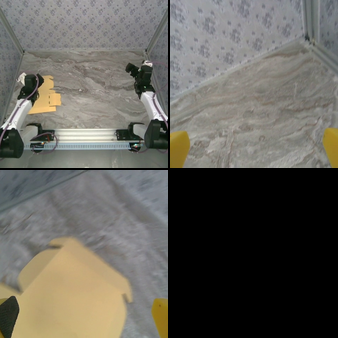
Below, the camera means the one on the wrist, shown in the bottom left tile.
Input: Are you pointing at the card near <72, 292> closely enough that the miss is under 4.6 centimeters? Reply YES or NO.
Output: NO.
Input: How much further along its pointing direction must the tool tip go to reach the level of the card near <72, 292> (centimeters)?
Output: About 12 centimeters.
